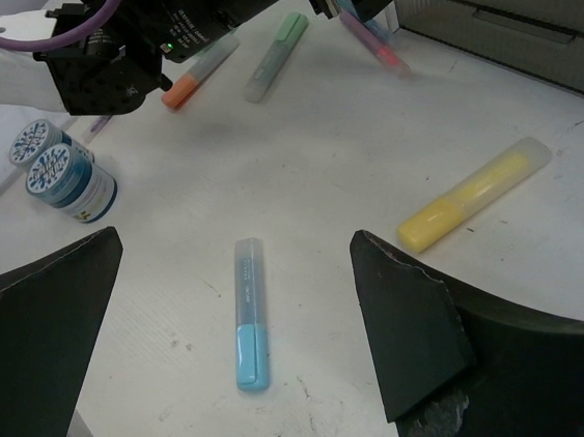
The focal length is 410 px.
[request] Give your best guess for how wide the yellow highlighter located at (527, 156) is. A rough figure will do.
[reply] 0.02 m
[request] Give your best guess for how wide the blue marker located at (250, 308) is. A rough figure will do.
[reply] 0.02 m
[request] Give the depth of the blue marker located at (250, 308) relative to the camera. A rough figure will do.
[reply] 0.31 m
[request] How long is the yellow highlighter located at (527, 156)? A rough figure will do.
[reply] 0.12 m
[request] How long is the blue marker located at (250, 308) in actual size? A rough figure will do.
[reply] 0.12 m
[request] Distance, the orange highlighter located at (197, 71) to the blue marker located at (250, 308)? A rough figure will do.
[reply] 0.30 m
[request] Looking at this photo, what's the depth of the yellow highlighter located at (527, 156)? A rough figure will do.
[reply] 0.28 m
